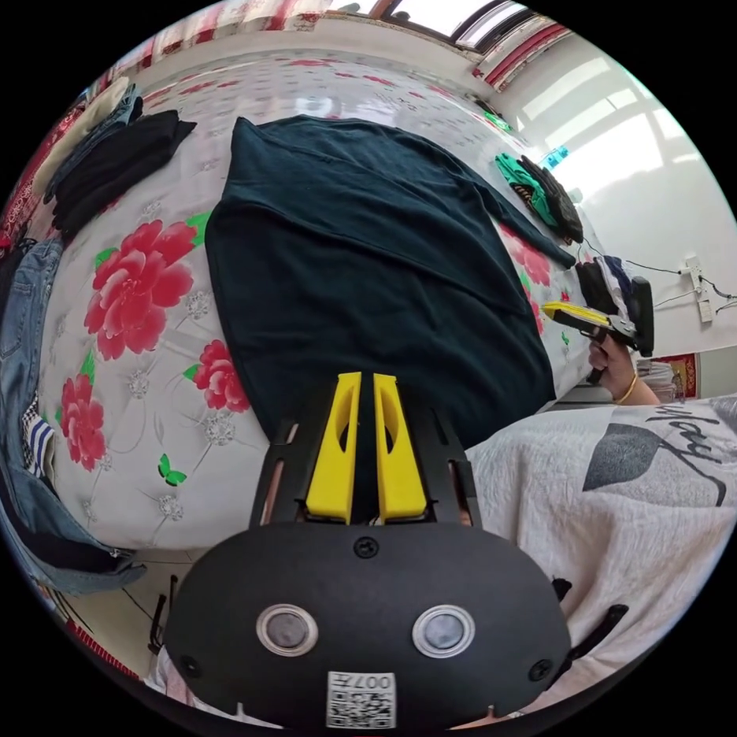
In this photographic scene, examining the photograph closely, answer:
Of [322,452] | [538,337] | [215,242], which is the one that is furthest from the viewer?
[538,337]

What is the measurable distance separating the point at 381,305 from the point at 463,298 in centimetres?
13.3

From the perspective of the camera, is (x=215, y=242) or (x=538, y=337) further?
(x=538, y=337)

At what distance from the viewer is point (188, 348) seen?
190 millimetres

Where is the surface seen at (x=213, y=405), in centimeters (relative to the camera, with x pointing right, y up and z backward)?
(-15.8, -3.7, -19.1)

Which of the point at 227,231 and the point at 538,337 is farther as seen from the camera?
the point at 538,337

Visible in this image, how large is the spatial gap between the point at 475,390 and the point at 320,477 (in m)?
0.268

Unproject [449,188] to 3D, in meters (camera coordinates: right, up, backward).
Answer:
(0.160, 0.363, -0.340)

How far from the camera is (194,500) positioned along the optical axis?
166 mm

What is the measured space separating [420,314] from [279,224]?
20.7 cm

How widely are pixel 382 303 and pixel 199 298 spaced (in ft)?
0.698

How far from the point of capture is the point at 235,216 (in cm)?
20.2

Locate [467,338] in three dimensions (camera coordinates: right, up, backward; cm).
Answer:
(14.0, 4.3, -29.3)

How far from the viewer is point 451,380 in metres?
0.272

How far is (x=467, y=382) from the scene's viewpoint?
277 millimetres

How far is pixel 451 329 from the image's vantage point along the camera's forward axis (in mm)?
286

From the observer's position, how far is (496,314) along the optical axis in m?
0.318

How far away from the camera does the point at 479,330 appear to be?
302mm

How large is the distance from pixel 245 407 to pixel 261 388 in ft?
0.089

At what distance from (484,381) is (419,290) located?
15.3cm

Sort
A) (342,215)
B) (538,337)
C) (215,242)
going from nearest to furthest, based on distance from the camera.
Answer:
(215,242)
(342,215)
(538,337)

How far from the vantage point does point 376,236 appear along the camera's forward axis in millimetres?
264

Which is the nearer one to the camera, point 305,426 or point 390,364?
point 305,426
